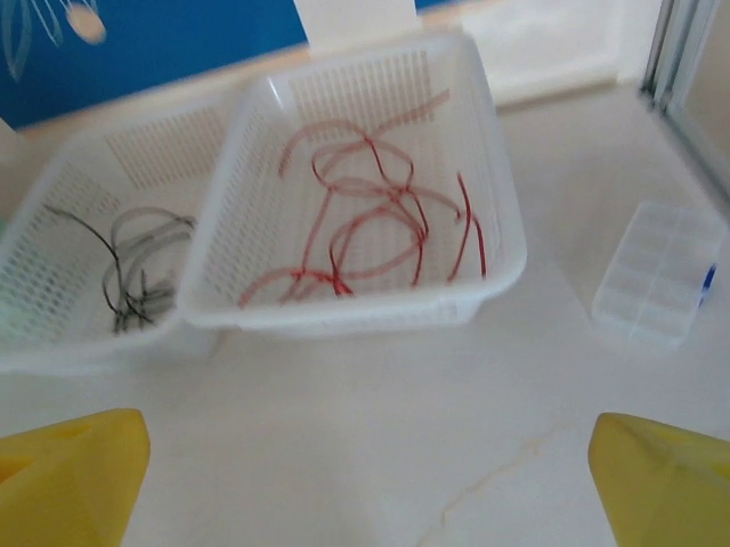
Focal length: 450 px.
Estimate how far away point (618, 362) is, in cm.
33.6
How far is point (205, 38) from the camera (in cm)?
49.9
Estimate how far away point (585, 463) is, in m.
0.30
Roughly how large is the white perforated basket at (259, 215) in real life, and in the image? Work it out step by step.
Physical size ≈ 26.1 cm
Edge pixels: (196, 233), (508, 164)
Apparent size = sqrt((508 - 196)^2 + (233 - 164)^2) = 320 px
